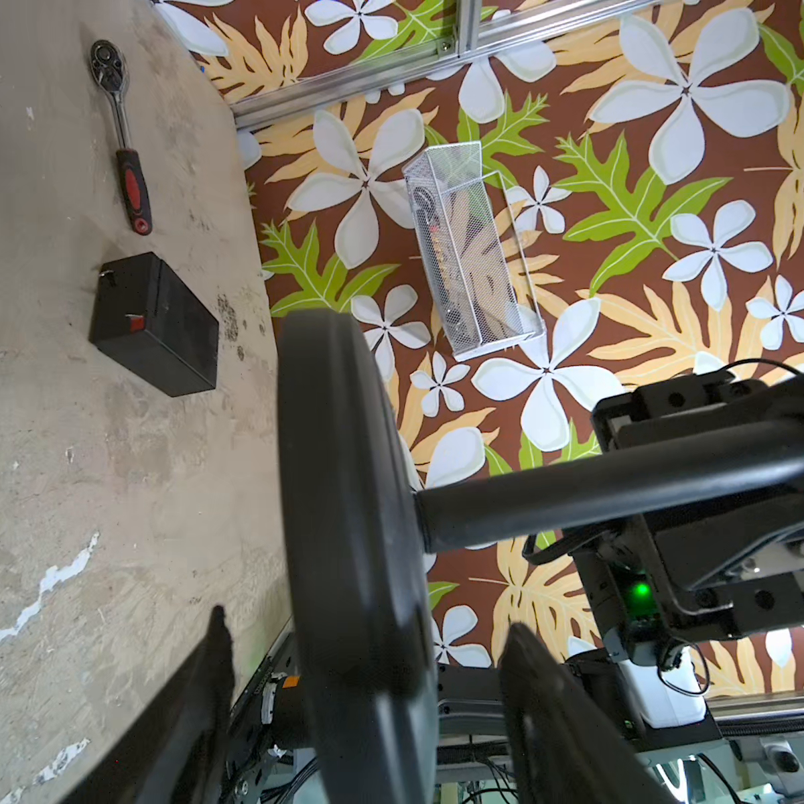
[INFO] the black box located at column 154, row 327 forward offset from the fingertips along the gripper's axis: 25.5 cm
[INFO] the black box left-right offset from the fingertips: Left 16.3 cm
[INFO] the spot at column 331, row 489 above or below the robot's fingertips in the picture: Above
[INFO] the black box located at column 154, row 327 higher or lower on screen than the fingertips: Higher
